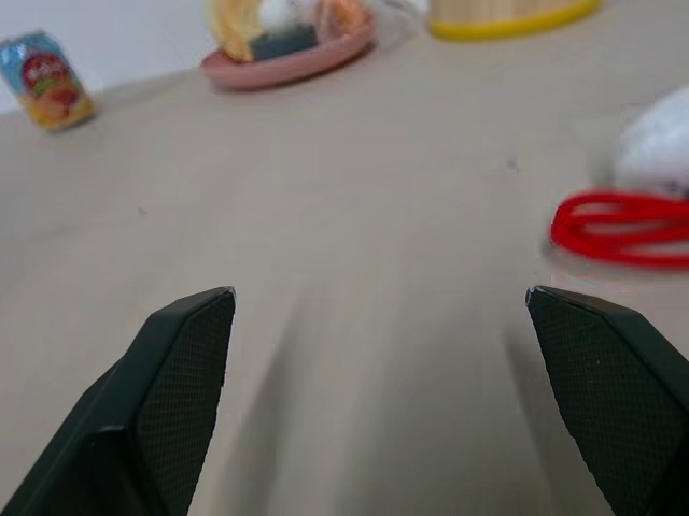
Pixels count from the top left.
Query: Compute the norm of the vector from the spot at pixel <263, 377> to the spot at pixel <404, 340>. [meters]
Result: Around 0.048 m.
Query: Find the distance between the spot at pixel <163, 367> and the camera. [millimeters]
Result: Around 65 mm.
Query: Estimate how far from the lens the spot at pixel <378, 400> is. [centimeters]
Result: Around 12.3 cm.
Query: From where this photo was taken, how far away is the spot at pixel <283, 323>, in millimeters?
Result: Around 156 mm.
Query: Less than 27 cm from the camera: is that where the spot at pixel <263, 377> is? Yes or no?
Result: Yes.
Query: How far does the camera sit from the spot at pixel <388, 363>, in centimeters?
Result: Around 13.1 cm.
